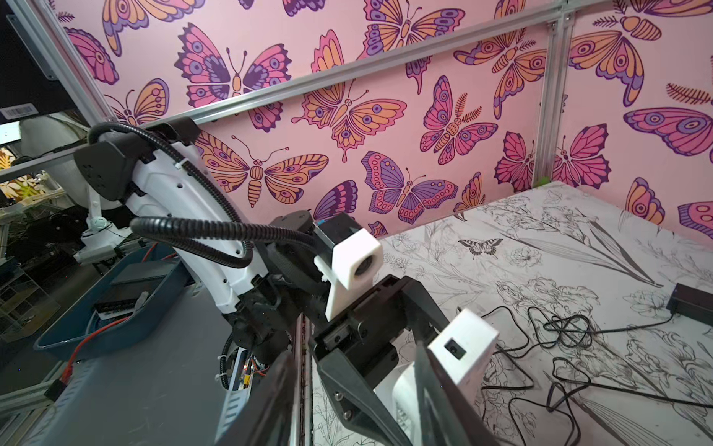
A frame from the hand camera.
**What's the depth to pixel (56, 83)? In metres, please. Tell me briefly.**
Close to 0.558 m.

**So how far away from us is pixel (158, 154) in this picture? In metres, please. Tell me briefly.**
Depth: 0.269 m.

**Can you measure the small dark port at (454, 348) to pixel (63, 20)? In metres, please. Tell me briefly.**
0.796 m

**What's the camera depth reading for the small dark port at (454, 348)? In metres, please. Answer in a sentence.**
The small dark port at (454, 348) sits about 0.148 m away.

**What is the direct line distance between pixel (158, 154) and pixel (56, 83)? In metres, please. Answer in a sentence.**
My estimate is 0.584 m.

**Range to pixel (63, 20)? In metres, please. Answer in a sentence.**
It's 0.465 m away.

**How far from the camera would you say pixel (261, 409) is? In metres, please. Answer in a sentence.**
Its depth is about 0.068 m.

